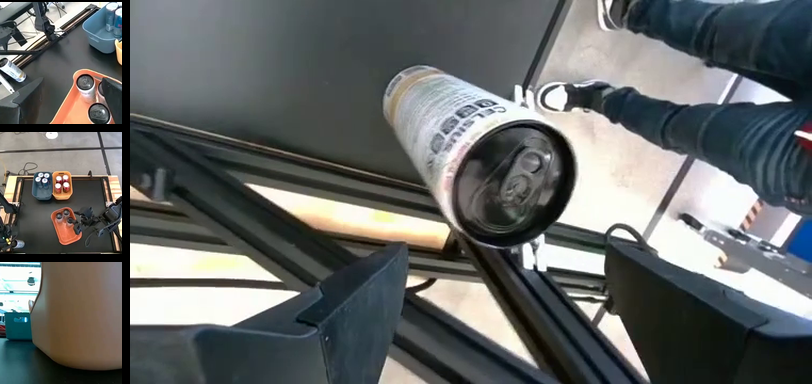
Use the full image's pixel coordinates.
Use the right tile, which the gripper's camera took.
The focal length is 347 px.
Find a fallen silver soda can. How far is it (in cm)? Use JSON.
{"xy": [476, 161], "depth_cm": 12.3}
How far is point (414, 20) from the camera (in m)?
0.24
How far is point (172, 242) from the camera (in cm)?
22.0
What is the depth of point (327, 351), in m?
0.06
